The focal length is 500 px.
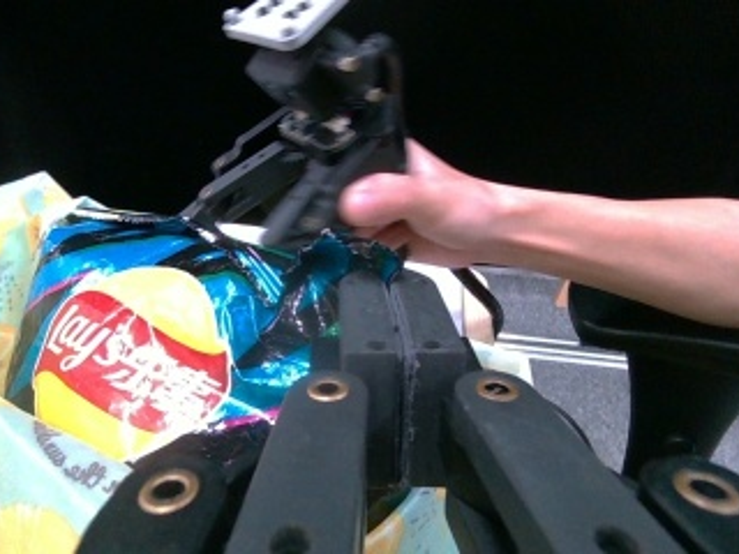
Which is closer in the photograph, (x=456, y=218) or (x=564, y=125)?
(x=456, y=218)

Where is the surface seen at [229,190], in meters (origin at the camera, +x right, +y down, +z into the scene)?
(-0.072, -0.044, 0.251)

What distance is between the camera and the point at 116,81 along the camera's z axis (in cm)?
124.5

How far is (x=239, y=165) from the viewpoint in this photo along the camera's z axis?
0.858 feet

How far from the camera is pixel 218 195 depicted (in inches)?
9.84

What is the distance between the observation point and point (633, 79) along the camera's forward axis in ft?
4.010

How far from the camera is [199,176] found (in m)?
1.401

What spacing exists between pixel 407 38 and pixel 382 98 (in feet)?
3.470

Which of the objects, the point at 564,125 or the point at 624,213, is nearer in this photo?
the point at 624,213

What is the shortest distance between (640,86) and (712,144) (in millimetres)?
257

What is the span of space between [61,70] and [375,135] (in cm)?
135.9

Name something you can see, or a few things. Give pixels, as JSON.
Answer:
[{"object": "crisp packet", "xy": [132, 347]}]

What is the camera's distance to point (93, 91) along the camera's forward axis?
126.3 cm

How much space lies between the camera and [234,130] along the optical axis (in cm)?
131.6

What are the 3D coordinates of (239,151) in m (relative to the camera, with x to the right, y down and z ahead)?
(-0.071, -0.068, 0.266)

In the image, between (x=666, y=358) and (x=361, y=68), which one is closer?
(x=361, y=68)

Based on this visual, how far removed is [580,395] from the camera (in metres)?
1.297

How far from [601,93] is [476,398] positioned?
1368 mm
